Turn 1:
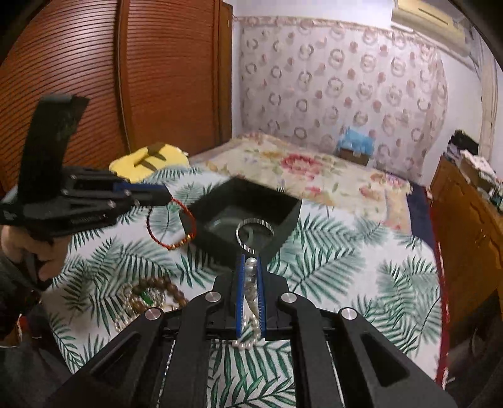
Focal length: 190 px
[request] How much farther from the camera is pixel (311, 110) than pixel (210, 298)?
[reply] 1.70 m
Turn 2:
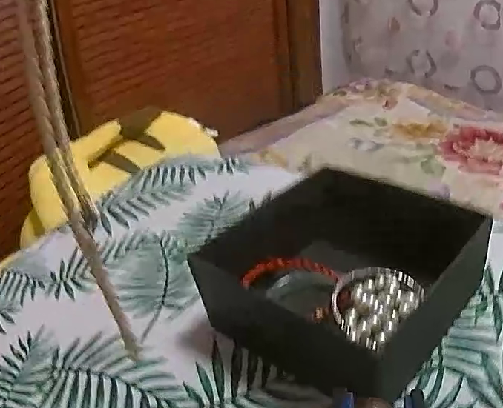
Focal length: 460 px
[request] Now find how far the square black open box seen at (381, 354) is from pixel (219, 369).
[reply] 0.11 m
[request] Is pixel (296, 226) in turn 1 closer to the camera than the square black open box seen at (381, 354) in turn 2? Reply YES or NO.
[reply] NO
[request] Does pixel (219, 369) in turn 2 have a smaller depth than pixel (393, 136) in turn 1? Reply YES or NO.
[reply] YES
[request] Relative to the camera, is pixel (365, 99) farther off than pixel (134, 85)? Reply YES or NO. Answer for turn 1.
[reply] YES
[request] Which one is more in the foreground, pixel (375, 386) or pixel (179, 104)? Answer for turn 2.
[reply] Pixel (375, 386)
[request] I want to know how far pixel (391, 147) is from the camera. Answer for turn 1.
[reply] 1.49 m
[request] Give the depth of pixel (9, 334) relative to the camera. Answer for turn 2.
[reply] 0.32 m
